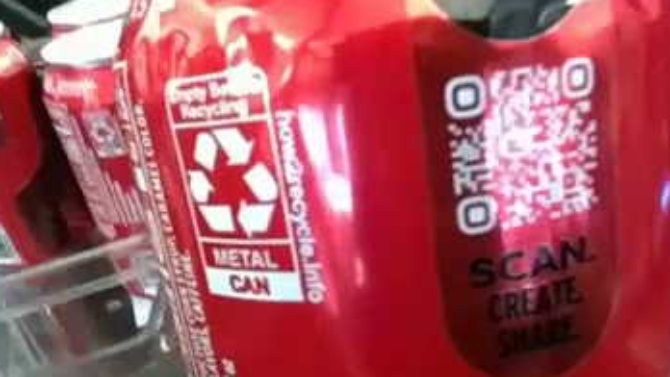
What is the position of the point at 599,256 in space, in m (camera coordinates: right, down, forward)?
(0.026, 0.007, 0.059)

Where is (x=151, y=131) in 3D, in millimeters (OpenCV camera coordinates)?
(-18, -6, 65)

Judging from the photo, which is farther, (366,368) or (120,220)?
(120,220)

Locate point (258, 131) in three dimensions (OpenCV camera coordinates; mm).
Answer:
(-7, -5, 57)

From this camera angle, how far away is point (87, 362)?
11.27 inches

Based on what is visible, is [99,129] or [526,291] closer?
[526,291]

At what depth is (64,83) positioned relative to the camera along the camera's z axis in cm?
25.8

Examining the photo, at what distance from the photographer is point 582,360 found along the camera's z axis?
0.199 feet

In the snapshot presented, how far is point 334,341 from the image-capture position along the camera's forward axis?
0.059 m

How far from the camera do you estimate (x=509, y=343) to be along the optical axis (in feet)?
0.192

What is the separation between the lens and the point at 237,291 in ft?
0.204

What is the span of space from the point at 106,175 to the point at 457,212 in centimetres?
24.1

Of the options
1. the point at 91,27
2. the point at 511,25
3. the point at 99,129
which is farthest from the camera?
the point at 91,27

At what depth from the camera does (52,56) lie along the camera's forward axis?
265 millimetres

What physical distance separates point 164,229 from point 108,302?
275 millimetres

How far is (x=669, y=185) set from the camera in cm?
6.2

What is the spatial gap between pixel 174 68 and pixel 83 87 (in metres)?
0.212

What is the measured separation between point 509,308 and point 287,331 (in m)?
0.021

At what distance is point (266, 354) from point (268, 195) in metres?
0.017

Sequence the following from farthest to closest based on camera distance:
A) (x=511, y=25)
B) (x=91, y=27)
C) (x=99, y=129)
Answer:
(x=91, y=27) → (x=99, y=129) → (x=511, y=25)

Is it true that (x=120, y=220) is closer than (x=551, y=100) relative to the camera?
No

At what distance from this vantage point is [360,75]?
0.054 metres

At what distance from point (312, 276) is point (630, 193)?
0.103ft
